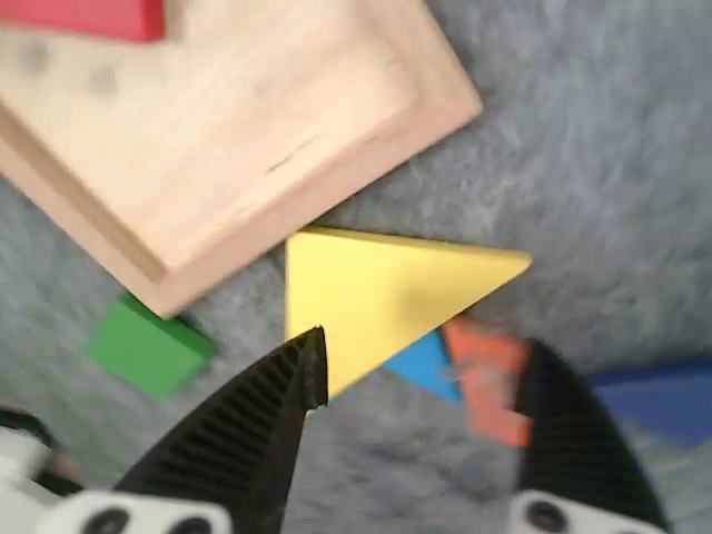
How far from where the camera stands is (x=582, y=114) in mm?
125

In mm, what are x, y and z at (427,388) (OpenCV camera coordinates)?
(20, 41, 171)

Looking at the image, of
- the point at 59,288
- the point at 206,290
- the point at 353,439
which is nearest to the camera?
the point at 206,290

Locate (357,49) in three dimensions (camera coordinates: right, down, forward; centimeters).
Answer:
(-0.3, -5.3, 12.2)

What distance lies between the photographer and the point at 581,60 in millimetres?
118

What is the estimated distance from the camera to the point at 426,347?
0.530 feet

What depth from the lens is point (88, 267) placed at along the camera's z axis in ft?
0.566

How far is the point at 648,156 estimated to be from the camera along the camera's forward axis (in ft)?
0.419

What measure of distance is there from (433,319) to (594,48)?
81mm

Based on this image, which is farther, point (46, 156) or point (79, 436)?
point (79, 436)

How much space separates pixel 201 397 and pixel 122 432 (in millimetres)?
49

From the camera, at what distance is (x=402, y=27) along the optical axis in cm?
11.3

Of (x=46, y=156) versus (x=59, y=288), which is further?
(x=59, y=288)

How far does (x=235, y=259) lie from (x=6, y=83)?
0.080 meters

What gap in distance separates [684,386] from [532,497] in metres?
0.105

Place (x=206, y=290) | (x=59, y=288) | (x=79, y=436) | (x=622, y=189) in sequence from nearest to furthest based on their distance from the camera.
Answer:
1. (x=622, y=189)
2. (x=206, y=290)
3. (x=59, y=288)
4. (x=79, y=436)

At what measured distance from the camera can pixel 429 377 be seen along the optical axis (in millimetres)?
168

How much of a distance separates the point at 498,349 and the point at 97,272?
136mm

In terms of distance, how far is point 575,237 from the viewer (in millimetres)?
142

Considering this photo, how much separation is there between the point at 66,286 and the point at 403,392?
0.126m

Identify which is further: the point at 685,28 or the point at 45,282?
the point at 45,282

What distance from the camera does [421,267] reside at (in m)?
0.142

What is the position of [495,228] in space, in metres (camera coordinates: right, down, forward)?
(0.036, -0.011, 0.143)
